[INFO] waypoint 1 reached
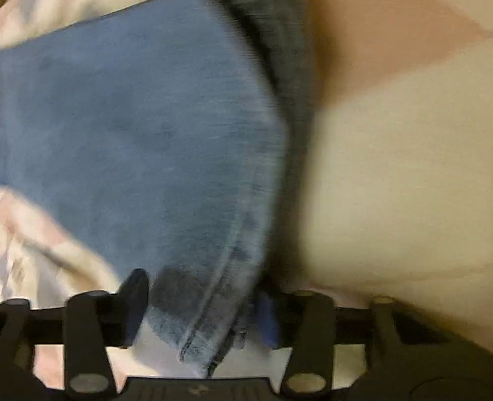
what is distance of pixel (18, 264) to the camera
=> 39.6 centimeters
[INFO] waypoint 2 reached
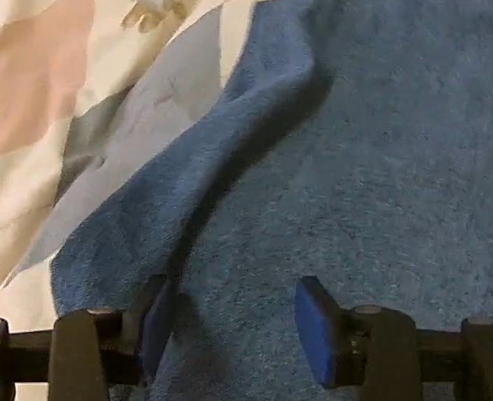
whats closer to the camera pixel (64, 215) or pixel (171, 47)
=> pixel (64, 215)
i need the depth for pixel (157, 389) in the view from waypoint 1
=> 6.0 centimeters
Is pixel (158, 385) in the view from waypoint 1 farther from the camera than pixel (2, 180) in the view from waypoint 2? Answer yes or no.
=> no
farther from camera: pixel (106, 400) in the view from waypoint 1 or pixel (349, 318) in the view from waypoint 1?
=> pixel (349, 318) in the view from waypoint 1
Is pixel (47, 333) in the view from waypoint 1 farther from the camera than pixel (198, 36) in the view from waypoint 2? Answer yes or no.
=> no
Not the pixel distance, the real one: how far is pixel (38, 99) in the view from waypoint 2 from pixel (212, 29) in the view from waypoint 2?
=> 13.6 centimeters
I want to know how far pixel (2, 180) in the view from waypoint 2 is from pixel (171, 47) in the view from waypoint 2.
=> 14.6 centimeters
